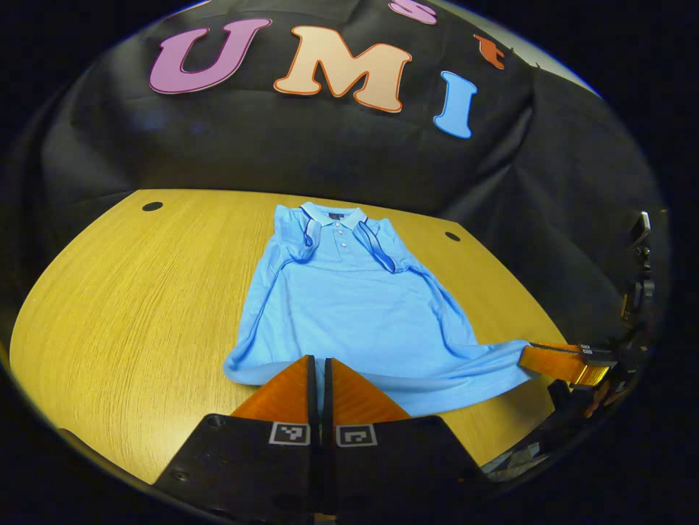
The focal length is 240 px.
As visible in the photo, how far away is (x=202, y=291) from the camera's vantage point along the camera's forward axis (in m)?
0.254

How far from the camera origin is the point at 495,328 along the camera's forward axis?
324 millimetres

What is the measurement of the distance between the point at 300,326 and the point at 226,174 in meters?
0.497

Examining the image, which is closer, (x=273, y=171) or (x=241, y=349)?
(x=241, y=349)

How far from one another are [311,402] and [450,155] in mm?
769

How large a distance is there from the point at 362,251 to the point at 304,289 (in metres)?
0.156

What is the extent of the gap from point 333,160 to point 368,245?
0.306 m

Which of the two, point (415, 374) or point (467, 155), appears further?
point (467, 155)

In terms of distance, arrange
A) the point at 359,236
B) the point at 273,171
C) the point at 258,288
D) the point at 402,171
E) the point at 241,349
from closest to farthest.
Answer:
the point at 241,349 < the point at 258,288 < the point at 359,236 < the point at 273,171 < the point at 402,171

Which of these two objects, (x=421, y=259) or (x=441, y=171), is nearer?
(x=421, y=259)

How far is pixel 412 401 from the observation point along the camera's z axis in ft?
0.578

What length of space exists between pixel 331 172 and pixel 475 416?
0.647 meters

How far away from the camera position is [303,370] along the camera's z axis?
0.387ft

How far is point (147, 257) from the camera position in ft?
0.878

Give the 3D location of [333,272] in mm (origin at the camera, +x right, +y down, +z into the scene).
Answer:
(-23, 17, 350)

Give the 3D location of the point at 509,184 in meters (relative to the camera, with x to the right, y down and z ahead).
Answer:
(0.616, -0.330, 0.684)

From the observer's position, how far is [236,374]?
0.163 m

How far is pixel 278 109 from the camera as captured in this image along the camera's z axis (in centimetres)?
41.7

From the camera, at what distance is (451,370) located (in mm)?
230

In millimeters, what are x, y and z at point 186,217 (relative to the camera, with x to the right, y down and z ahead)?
(-335, -109, 390)

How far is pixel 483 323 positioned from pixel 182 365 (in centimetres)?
42.1

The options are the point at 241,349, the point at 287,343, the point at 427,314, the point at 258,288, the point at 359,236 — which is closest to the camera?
the point at 241,349

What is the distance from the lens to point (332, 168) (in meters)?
0.572
